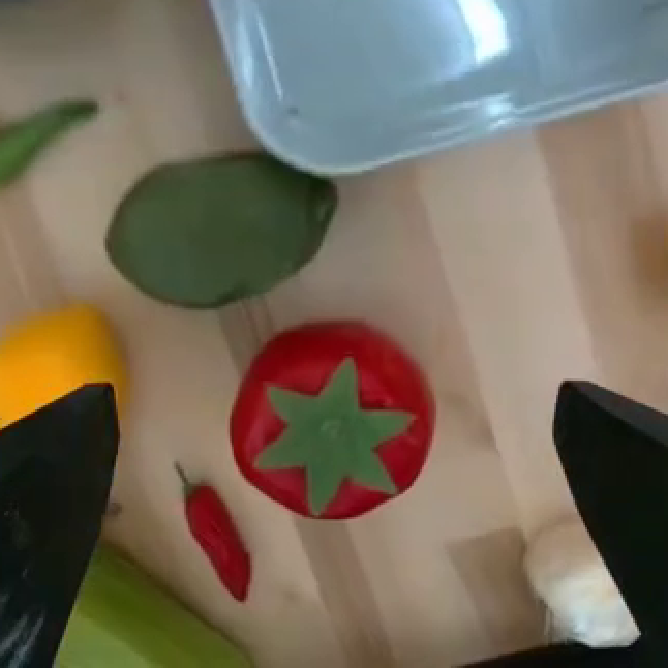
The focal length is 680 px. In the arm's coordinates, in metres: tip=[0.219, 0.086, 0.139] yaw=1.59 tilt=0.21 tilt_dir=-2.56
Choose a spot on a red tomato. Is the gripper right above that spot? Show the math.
Red tomato: at (331, 420)
Where the gripper would land: (348, 279)
Offset right in the image ≈ -0.004 m
Offset up in the image ≈ -0.034 m
Image right, in the arm's axes = (cos(yaw), sin(yaw)) = (cos(1.59), sin(1.59)) = (-0.019, 1.000)
Image up, in the arm's axes = (-sin(yaw), cos(yaw)) = (-1.000, -0.019)
Move = offset right × image right + offset up × image up = -0.004 × (-0.019, 1.000) + (-0.034) × (-1.000, -0.019) = (0.034, -0.003) m
Goal = tip + move = (0.219, 0.086) + (0.034, -0.003) = (0.253, 0.083) m
Length of the move = √(0.034² + (-0.003)²) = 0.034 m
Lined up (within 0.02 m)? 0.034 ≥ 0.02, so no
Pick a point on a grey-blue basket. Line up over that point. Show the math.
Grey-blue basket: at (495, 27)
Where the gripper would land: (348, 279)
Offset right in the image ≈ 0.048 m
Offset up in the image ≈ 0.086 m
Image right, in the arm's axes = (cos(yaw), sin(yaw)) = (cos(1.59), sin(1.59)) = (-0.019, 1.000)
Image up, in the arm's axes = (-sin(yaw), cos(yaw)) = (-1.000, -0.019)
Move = offset right × image right + offset up × image up = 0.048 × (-0.019, 1.000) + 0.086 × (-1.000, -0.019) = (-0.087, 0.046) m
Goal = tip + move = (0.219, 0.086) + (-0.087, 0.046) = (0.132, 0.132) m
Length of the move = √((-0.087)² + 0.046²) = 0.098 m
Already lined up (within 0.02 m)? 0.098 ≥ 0.02, so no
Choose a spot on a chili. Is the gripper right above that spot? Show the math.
Chili: at (216, 532)
Where the gripper would land: (348, 279)
Offset right in the image ≈ -0.049 m
Offset up in the image ≈ -0.101 m
Image right, in the arm's axes = (cos(yaw), sin(yaw)) = (cos(1.59), sin(1.59)) = (-0.019, 1.000)
Image up, in the arm's axes = (-sin(yaw), cos(yaw)) = (-1.000, -0.019)
Move = offset right × image right + offset up × image up = -0.049 × (-0.019, 1.000) + (-0.101) × (-1.000, -0.019) = (0.102, -0.047) m
Goal = tip + move = (0.219, 0.086) + (0.102, -0.047) = (0.321, 0.039) m
Length of the move = √(0.102² + (-0.047)²) = 0.112 m
Lined up (within 0.02 m)? 0.112 ≥ 0.02, so no
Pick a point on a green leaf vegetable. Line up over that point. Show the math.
Green leaf vegetable: at (222, 230)
Where the gripper would land: (348, 279)
Offset right in the image ≈ -0.038 m
Offset up in the image ≈ 0.021 m
Image right, in the arm's axes = (cos(yaw), sin(yaw)) = (cos(1.59), sin(1.59)) = (-0.019, 1.000)
Image up, in the arm's axes = (-sin(yaw), cos(yaw)) = (-1.000, -0.019)
Move = offset right × image right + offset up × image up = -0.038 × (-0.019, 1.000) + 0.021 × (-1.000, -0.019) = (-0.020, -0.038) m
Goal = tip + move = (0.219, 0.086) + (-0.020, -0.038) = (0.199, 0.048) m
Length of the move = √((-0.020)² + (-0.038)²) = 0.043 m
Already lined up (within 0.02 m)? 0.043 ≥ 0.02, so no
